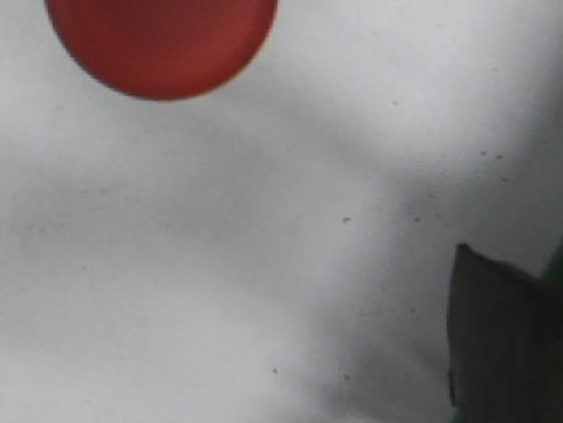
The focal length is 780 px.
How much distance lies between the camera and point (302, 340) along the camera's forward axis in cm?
22.8

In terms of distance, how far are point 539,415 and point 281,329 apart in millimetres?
134

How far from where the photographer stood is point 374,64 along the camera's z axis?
20.8 cm

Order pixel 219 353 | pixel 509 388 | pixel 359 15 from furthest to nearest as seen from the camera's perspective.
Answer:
pixel 219 353
pixel 359 15
pixel 509 388

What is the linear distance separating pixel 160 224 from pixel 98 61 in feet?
0.30

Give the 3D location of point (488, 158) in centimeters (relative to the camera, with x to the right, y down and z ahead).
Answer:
(5.6, -1.5, 22.0)

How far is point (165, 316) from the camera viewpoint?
8.63 inches

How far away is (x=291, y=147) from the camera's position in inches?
8.30

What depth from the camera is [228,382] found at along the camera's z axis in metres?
0.23

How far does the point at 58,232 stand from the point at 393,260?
3.65 inches

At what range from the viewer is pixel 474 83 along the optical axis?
21.3 centimetres

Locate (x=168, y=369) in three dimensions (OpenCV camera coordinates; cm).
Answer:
(-3.2, 4.4, 22.4)

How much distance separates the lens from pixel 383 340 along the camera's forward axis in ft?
0.76

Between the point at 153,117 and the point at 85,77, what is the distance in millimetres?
21

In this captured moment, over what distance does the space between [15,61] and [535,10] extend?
13.6cm

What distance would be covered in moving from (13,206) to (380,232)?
100 mm

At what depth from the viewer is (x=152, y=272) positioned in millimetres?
215

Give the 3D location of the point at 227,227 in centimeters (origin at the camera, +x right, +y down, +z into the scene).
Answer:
(-1.5, 0.4, 21.5)

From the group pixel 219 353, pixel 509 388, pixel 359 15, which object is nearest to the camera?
pixel 509 388

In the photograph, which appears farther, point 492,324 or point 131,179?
point 131,179

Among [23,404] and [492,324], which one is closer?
[492,324]

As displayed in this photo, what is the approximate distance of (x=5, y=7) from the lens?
0.19m
